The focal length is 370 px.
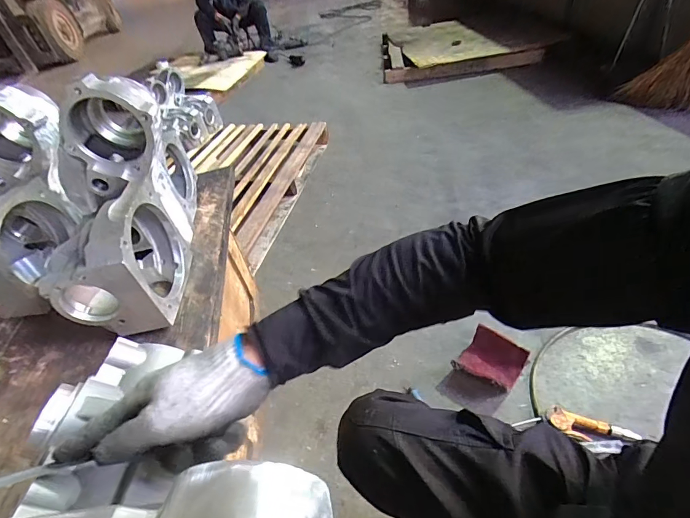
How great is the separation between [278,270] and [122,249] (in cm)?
91.5

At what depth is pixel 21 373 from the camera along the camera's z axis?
23.36 inches

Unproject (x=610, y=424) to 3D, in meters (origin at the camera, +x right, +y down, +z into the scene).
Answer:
(0.612, 0.381, 0.858)

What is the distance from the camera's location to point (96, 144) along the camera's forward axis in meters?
0.637

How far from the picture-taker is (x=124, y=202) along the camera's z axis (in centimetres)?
56.7

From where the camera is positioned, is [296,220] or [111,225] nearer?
[111,225]

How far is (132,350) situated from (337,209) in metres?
1.370

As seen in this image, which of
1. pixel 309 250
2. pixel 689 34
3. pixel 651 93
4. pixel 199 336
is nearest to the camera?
pixel 199 336

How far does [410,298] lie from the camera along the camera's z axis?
311 mm

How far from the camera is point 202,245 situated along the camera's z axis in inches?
30.57

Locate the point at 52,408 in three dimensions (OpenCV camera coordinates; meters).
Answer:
(-0.267, 0.137, 0.340)

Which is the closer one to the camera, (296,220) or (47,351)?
(47,351)

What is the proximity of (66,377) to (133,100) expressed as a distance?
1.449ft

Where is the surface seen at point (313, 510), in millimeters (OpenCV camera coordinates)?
(-19, 153, 226)

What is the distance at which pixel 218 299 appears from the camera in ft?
2.202

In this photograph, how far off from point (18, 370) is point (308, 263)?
0.961m

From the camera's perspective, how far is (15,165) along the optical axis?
0.685 m

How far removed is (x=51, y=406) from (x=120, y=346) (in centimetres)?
7.4

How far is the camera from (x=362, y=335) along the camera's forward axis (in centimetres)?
30.4

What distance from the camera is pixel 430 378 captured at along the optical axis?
3.408 ft

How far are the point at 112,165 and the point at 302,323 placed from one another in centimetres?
51.9

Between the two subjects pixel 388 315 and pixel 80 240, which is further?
pixel 80 240

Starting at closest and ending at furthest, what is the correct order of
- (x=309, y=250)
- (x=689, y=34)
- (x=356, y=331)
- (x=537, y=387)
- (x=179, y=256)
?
(x=356, y=331) < (x=179, y=256) < (x=537, y=387) < (x=309, y=250) < (x=689, y=34)
